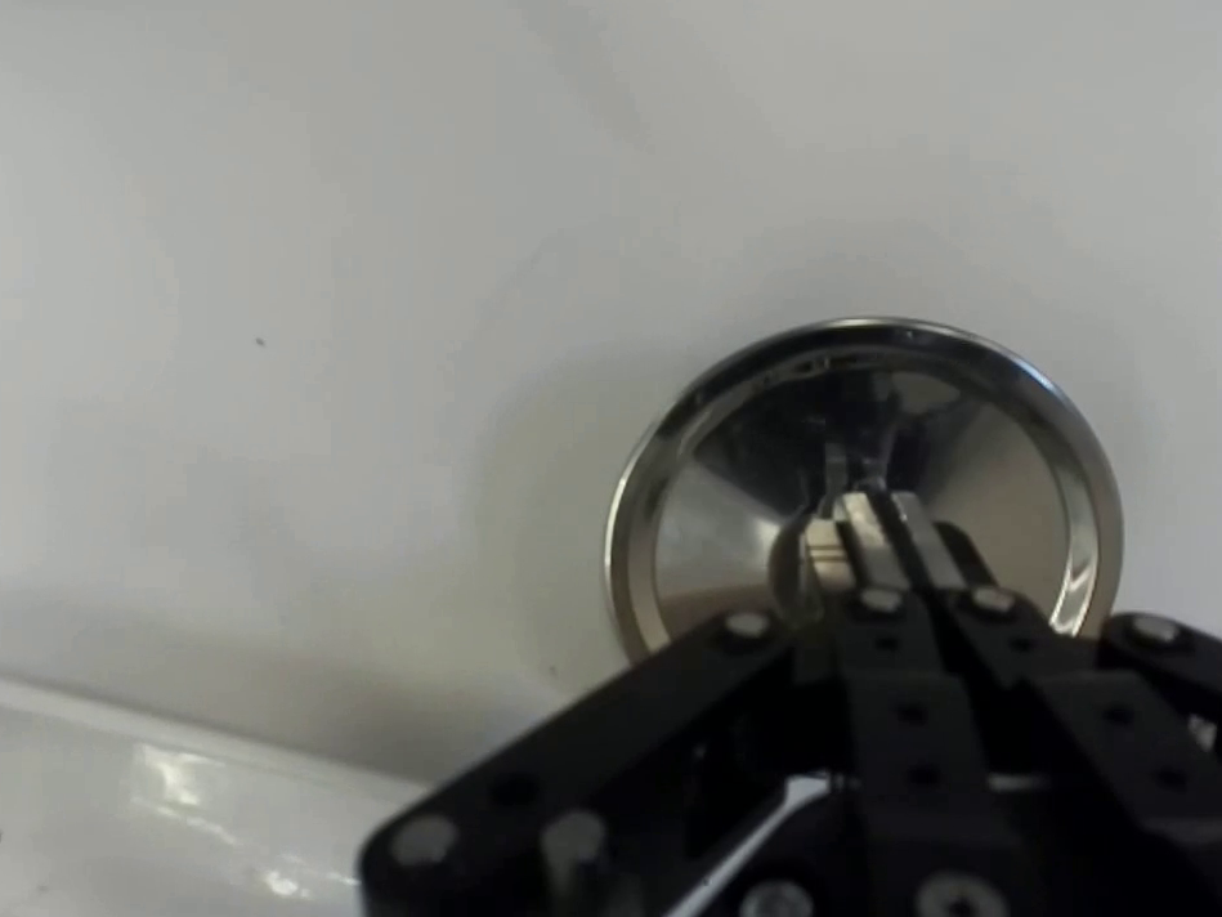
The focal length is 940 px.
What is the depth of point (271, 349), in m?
0.220
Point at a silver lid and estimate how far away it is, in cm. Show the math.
Location: (864, 403)
Endpoints: (616, 495), (1109, 468)
Size in pixels = sqrt((1109 - 616)**2 + (495 - 468)**2) = 494 px
Physical size ~ 9.7 cm
Distance = focal length * physical size / size in pixels = 940 * 9.7 / 494 = 18.5 cm
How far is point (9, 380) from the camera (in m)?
0.223
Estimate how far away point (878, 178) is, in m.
0.210
